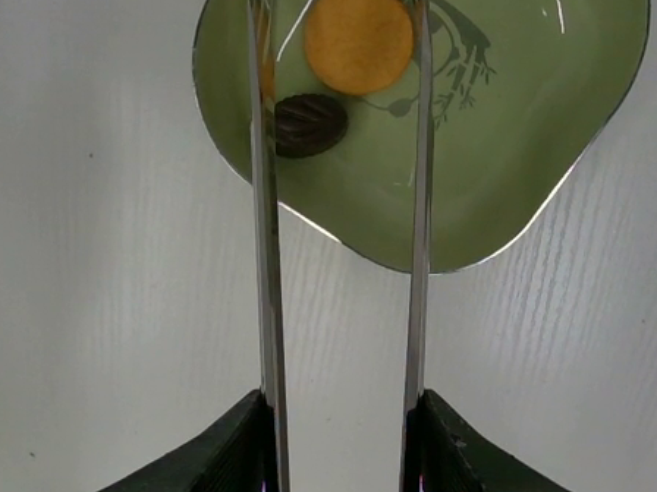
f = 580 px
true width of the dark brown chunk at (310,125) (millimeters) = 29
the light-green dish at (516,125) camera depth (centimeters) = 24
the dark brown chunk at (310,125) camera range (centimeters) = 23
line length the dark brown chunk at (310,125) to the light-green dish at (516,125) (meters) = 0.08
